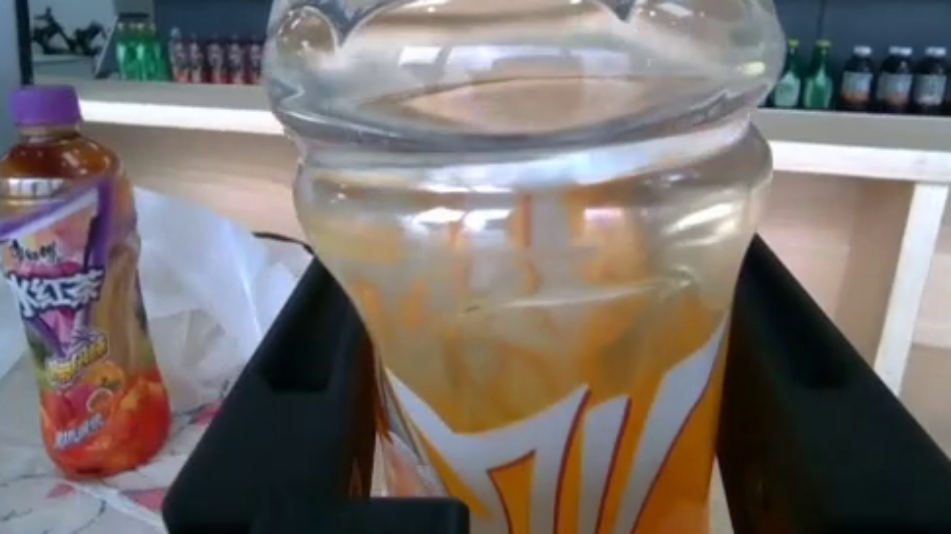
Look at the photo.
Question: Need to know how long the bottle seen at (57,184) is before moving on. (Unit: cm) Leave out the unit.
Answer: 21.7

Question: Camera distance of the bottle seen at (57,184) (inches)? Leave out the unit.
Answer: 12.3

